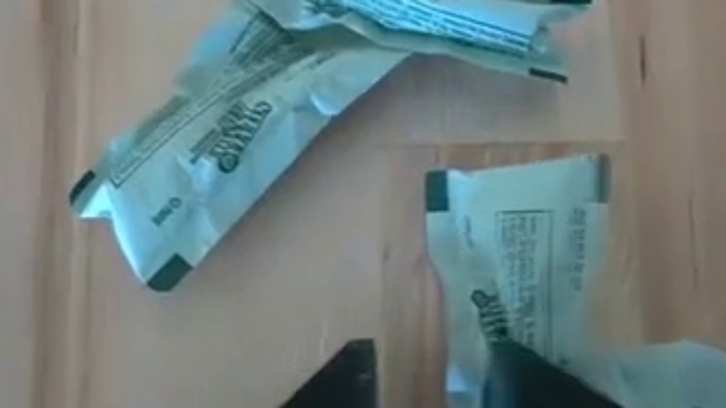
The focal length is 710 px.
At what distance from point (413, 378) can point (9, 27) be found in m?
0.094

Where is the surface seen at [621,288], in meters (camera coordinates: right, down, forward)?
(0.044, 0.014, 0.118)

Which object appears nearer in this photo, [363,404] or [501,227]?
[363,404]

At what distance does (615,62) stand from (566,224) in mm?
37

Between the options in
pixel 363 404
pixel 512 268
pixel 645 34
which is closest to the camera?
pixel 363 404

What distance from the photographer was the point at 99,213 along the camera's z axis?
0.115 metres

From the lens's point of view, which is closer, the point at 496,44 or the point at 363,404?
the point at 363,404

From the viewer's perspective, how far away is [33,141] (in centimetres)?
12.3

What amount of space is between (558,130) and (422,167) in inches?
0.98

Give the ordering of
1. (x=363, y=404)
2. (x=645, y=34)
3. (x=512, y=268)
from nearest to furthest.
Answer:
(x=363, y=404), (x=512, y=268), (x=645, y=34)

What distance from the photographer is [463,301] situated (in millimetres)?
113

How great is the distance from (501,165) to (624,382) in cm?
4.1

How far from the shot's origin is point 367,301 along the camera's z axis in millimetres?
117

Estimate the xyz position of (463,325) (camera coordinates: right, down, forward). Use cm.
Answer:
(1.6, 2.0, 11.2)

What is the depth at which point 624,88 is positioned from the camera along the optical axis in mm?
127

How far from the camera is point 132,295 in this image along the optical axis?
0.117 meters

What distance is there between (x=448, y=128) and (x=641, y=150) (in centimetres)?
3.4

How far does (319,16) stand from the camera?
0.395ft

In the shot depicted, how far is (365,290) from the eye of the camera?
11.8cm

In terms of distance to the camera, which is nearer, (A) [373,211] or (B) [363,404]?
(B) [363,404]

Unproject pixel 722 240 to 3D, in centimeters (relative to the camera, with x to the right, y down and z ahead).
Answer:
(6.2, 0.6, 12.1)

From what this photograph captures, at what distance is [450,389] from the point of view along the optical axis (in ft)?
0.366
